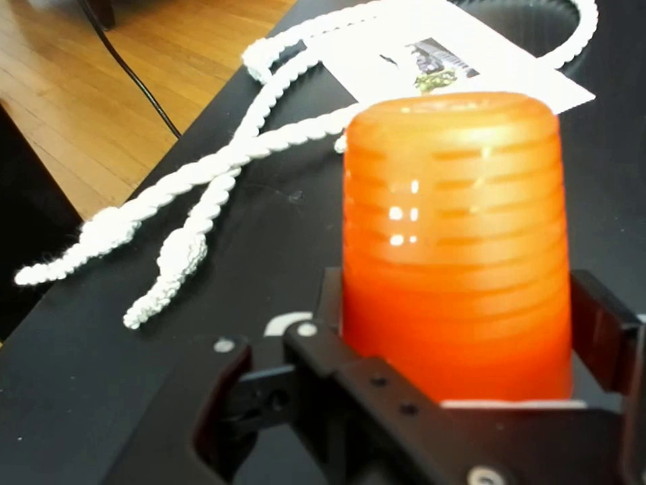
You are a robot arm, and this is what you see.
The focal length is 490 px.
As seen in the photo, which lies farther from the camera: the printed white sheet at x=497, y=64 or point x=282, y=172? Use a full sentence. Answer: In terms of distance to the camera, between the printed white sheet at x=497, y=64 and point x=282, y=172 the larger belongs to the printed white sheet at x=497, y=64.
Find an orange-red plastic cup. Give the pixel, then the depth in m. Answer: x=457, y=250, 0.12 meters
